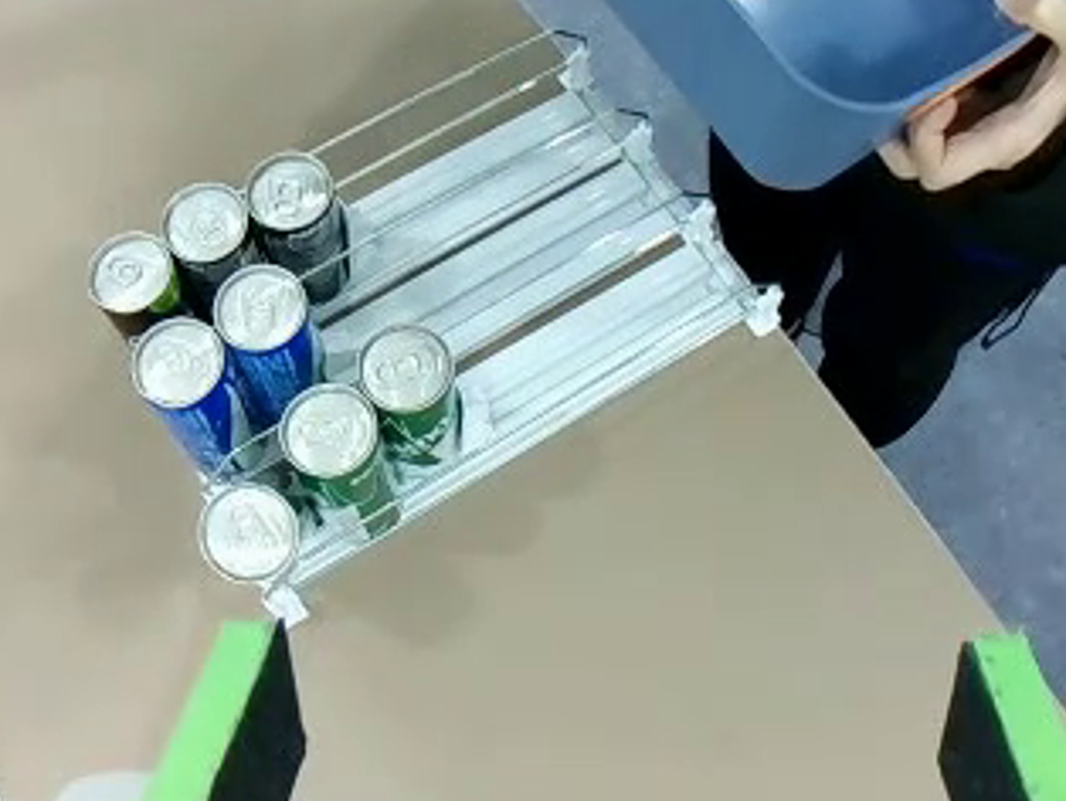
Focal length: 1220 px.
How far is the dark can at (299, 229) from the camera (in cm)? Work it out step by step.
Real span ≈ 5.4 cm
Opposite edges: (261, 246), (345, 209)
Apparent span = √((345 − 261)² + (246 − 209)²) = 92 px
Depth = focal length × real span / apparent span = 1220 × 5.4 / 92 = 71.6 cm
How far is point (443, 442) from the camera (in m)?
0.704
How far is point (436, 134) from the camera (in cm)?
85.8
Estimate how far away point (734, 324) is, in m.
0.812
